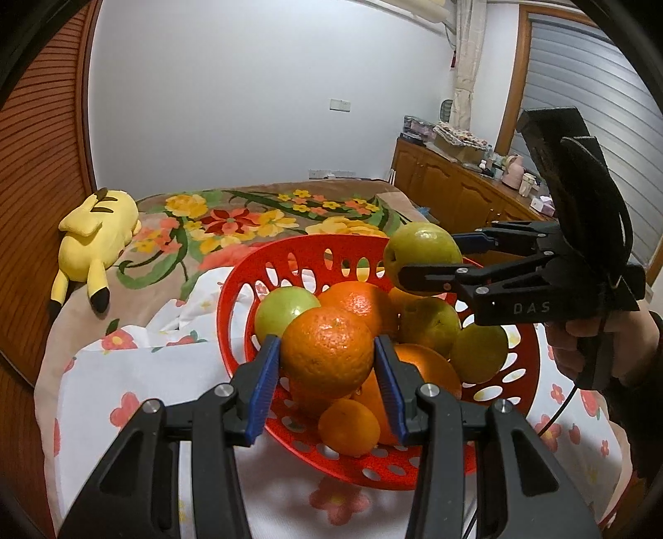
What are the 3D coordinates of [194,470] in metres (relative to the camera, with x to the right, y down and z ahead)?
(-0.033, 0.048, 0.042)

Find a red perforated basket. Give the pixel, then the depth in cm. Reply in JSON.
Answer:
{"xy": [289, 257], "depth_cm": 23.9}

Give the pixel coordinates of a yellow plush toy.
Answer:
(97, 231)

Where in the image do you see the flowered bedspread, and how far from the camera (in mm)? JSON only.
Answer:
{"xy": [257, 216], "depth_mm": 978}

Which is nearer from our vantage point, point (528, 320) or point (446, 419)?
point (446, 419)

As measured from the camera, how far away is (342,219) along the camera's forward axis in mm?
1056

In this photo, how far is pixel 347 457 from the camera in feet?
0.400

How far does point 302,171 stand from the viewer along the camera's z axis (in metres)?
1.913

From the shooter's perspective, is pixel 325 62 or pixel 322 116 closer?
pixel 325 62

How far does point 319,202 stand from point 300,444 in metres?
1.127

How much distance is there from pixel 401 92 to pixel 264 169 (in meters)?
1.314

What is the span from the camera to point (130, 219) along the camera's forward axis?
0.673 m

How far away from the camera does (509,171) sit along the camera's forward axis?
1.272m

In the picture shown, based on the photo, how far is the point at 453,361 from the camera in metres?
0.176

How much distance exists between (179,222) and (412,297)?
95.0cm

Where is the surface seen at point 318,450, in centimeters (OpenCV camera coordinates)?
(-0.6, 9.4, 11.3)

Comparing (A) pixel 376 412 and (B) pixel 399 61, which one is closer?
(A) pixel 376 412

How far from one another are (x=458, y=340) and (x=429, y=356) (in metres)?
0.038

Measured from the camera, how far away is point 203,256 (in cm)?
75.6

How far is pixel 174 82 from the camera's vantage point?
1078 millimetres
